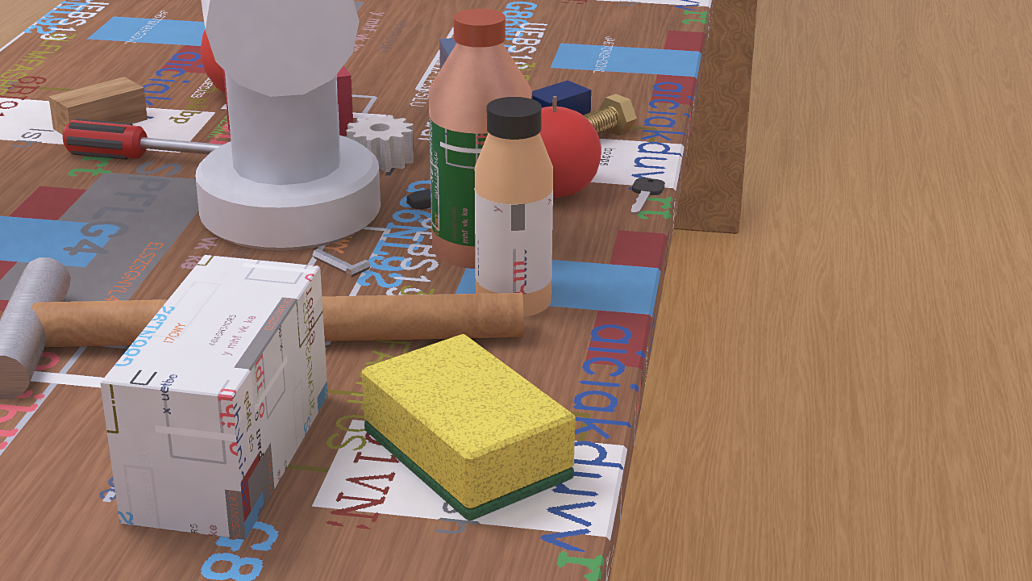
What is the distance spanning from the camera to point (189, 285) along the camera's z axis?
78.1cm

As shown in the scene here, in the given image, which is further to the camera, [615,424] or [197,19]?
[197,19]

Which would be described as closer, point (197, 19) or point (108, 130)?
point (108, 130)

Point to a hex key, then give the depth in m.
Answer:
(341,264), 0.958 m

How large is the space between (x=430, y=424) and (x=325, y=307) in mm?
150

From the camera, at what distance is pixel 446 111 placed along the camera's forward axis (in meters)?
0.923

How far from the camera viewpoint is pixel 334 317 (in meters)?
0.871

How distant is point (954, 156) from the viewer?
3.076 metres

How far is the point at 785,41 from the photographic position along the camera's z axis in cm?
364.7

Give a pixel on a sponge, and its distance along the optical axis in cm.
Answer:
[468, 425], 74.6 cm

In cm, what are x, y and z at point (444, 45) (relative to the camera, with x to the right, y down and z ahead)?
(-5.2, -17.9, 117.0)

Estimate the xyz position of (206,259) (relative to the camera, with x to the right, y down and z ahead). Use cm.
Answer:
(-15.5, -1.6, 80.5)

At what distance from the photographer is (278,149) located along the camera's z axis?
0.974 metres

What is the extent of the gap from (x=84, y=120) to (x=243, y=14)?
0.242m

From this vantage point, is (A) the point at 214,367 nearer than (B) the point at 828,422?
Yes

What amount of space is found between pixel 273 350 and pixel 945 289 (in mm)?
2027

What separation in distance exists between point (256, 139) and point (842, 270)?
182.1 centimetres

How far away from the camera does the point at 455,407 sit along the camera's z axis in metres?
0.760

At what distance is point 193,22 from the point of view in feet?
4.461
